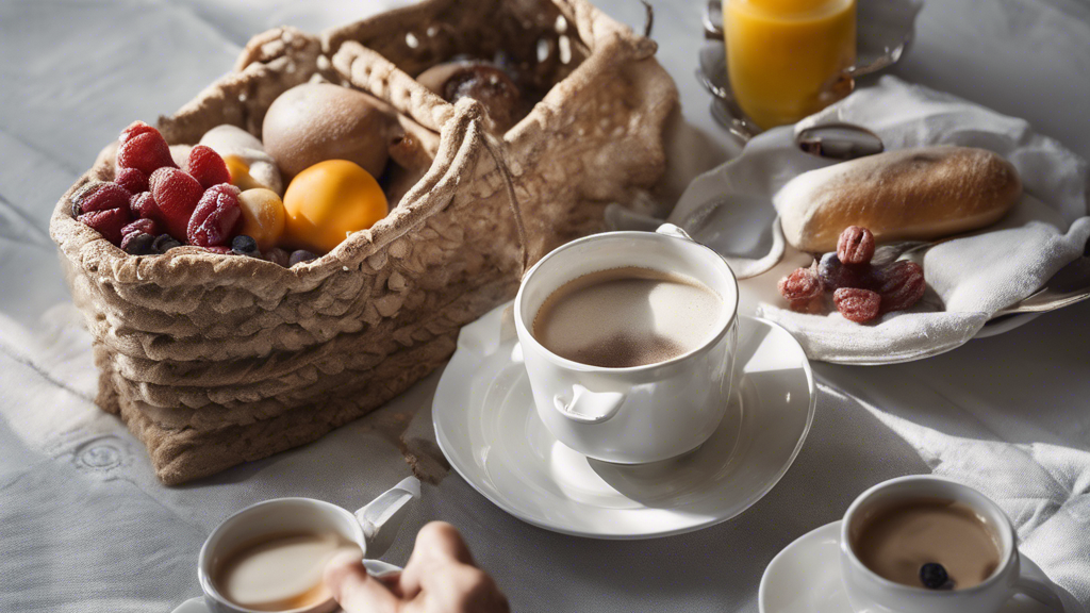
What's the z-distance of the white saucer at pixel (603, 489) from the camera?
58.1 cm
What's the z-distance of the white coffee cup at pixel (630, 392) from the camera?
54.4 cm
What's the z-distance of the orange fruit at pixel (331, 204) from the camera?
66.5 cm
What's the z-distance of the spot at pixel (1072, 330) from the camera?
65.5 cm
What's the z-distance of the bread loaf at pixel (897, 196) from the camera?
67.8 cm
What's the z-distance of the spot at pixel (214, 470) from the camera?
63.3 cm
